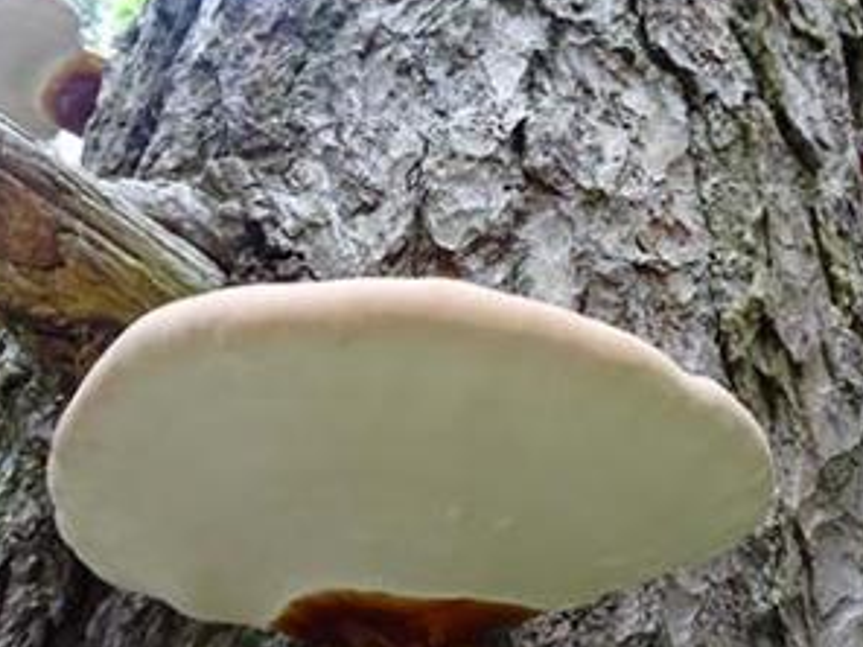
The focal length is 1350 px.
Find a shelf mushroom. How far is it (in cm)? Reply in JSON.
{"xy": [395, 467], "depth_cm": 36.3}
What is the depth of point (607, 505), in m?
0.378
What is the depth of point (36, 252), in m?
0.430
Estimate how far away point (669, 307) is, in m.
0.515
